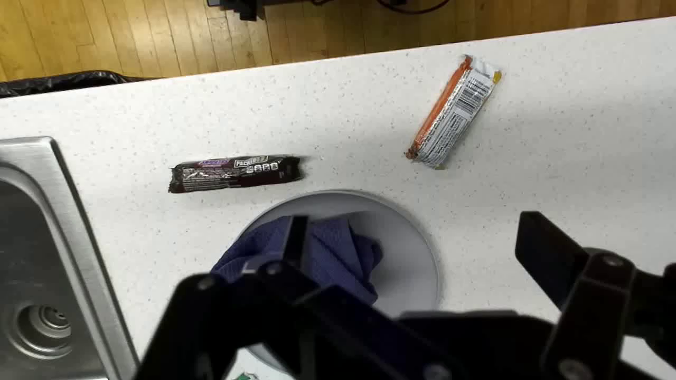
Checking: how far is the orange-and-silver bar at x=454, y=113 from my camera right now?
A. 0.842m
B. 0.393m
B
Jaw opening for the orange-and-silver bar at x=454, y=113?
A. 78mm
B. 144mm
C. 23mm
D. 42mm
D
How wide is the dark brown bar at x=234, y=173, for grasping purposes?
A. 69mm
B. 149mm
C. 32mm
C
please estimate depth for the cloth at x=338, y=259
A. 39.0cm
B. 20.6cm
A
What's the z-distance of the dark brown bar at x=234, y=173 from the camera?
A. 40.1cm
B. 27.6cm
A
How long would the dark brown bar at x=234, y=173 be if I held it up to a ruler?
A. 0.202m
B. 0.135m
B
